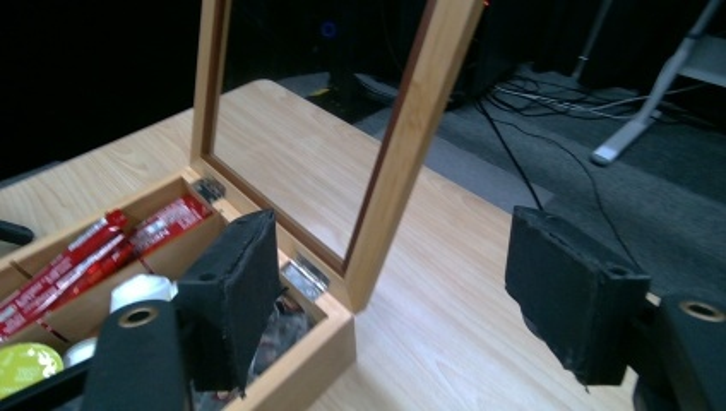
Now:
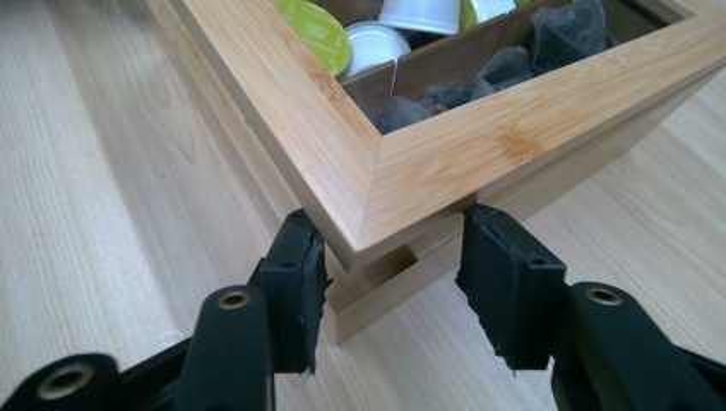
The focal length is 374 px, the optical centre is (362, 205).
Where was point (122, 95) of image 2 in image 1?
out of view
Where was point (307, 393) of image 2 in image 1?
out of view
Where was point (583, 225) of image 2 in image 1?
out of view
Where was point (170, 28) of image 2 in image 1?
out of view
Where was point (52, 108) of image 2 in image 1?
out of view
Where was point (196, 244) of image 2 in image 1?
out of view
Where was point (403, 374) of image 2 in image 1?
out of view
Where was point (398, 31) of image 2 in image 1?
hidden
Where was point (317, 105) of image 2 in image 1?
out of view
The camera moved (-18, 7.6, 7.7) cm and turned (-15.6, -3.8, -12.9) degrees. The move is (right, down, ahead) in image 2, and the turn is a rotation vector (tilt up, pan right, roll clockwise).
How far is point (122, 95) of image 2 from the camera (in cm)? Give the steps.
Same point in image 1: out of view, so can't triangulate
Estimated depth ≈ 24.0 cm
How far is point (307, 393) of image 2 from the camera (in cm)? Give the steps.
Same point in image 1: out of view, so can't triangulate
Estimated depth ≈ 16.6 cm
